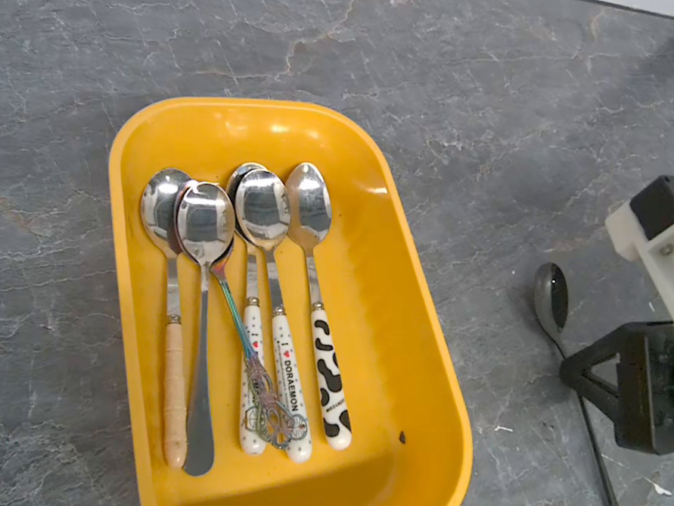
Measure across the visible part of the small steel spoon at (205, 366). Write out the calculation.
True span ≈ 16.2 cm
Edge pixels: (205, 182), (205, 473)
Apparent span = 473 - 182 = 291 px
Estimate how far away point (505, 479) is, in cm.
34.0
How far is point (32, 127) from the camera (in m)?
0.329
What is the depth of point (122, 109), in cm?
35.8
